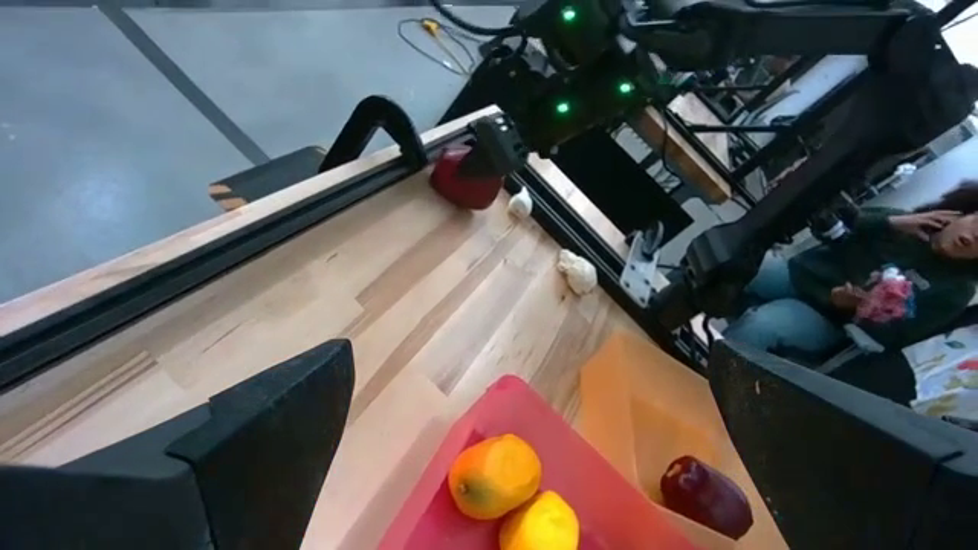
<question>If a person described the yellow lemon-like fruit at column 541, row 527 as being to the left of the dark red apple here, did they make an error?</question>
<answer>No</answer>
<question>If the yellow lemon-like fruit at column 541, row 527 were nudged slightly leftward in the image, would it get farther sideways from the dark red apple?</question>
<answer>Yes</answer>
